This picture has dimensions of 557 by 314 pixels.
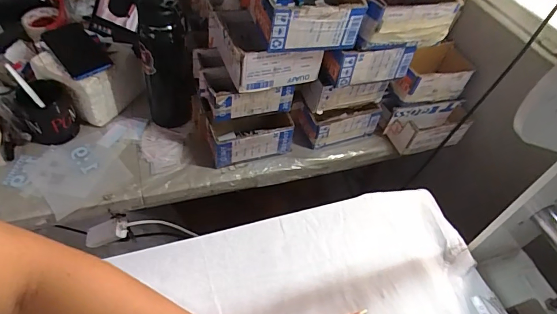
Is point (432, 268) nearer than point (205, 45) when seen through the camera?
Yes

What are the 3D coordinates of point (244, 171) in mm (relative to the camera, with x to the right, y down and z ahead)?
(-67, 28, 742)

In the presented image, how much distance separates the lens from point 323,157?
0.79 m

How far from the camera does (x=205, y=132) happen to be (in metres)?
0.74

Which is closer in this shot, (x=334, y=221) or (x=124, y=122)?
(x=334, y=221)

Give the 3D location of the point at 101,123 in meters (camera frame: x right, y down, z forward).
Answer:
(-0.362, -0.069, 0.771)

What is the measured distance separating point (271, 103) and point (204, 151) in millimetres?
166

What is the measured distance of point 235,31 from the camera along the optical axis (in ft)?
2.19

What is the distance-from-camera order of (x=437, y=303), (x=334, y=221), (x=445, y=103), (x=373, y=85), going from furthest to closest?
(x=445, y=103) → (x=373, y=85) → (x=334, y=221) → (x=437, y=303)

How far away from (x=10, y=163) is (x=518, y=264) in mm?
923

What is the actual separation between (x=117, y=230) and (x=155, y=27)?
0.39 m

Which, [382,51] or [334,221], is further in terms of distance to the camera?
[382,51]

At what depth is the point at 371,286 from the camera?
47.1 centimetres

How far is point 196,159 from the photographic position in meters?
0.75

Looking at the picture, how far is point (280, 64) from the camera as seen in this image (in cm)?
62.2

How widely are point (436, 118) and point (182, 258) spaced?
63.2cm

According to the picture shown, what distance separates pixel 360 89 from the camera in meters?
0.73

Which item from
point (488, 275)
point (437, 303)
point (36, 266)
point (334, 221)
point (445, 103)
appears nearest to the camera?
point (36, 266)

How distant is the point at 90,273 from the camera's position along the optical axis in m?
0.31

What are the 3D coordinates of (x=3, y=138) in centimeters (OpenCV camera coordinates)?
(-52.2, -3.5, 71.5)

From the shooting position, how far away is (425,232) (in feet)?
1.78

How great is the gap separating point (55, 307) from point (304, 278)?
0.27 metres

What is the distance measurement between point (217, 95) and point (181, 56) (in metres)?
0.15
